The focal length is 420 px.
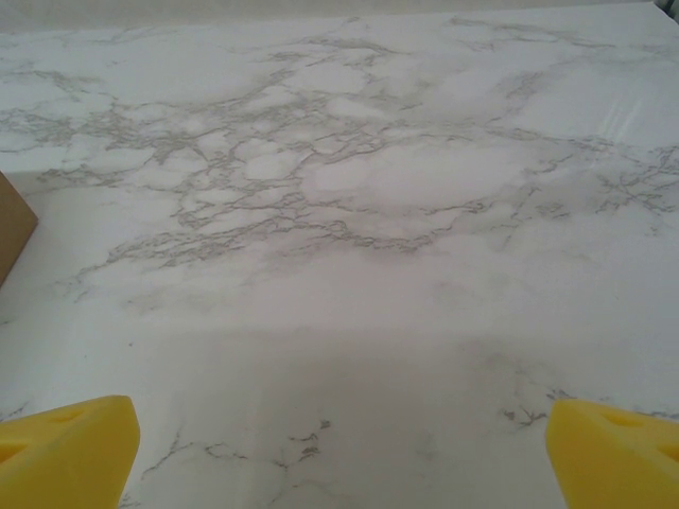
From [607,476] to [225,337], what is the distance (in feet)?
0.46

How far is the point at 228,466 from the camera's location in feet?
0.47

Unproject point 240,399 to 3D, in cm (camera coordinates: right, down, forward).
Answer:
(-3.8, 5.4, 15.9)

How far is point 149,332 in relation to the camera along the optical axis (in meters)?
0.18

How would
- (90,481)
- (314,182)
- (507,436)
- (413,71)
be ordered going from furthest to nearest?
1. (413,71)
2. (314,182)
3. (507,436)
4. (90,481)

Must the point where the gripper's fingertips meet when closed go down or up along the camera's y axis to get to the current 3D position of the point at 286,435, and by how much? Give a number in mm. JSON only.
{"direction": "down", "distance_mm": 28}

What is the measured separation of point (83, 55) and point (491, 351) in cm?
38.3

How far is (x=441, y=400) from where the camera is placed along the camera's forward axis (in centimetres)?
15.5

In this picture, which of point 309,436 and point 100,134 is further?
point 100,134

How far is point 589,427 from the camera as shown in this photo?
0.08 metres

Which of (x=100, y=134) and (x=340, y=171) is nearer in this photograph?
(x=340, y=171)

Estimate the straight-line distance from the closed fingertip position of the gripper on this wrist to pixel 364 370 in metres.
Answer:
0.07

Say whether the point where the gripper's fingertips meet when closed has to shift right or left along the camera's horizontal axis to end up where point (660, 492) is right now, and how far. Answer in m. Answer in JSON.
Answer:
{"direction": "right", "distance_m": 0.048}

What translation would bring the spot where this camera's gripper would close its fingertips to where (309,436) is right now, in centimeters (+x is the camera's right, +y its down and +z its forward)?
(-1.1, 2.8, 5.6)

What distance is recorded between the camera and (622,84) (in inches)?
10.94

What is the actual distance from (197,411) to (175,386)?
0.049ft

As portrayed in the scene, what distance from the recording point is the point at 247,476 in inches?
5.59

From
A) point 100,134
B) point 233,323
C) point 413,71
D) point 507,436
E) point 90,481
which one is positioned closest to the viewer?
point 90,481

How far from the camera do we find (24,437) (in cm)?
7.1

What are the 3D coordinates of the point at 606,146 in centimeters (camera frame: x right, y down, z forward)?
(15.4, -6.4, 23.9)

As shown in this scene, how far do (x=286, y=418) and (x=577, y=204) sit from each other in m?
0.18

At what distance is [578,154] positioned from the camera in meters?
0.24

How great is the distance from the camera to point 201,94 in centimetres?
29.4

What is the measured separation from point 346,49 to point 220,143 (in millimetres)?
139

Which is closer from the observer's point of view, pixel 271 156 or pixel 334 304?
pixel 334 304

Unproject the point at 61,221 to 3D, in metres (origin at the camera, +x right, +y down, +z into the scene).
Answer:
(-0.150, -0.020, 0.223)

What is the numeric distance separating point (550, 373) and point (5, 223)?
0.26 meters
